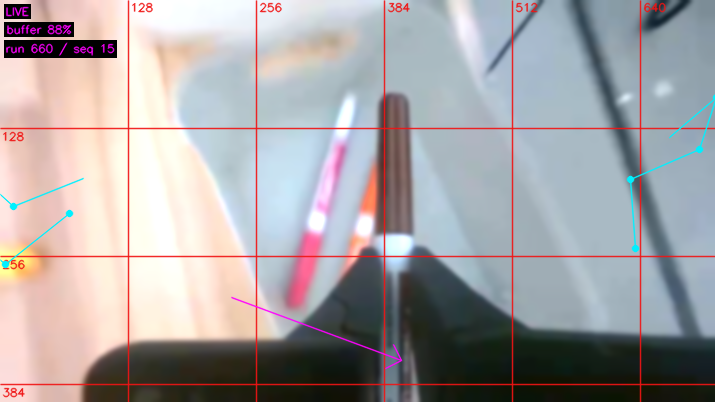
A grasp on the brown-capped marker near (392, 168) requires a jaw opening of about 0.4 inches.
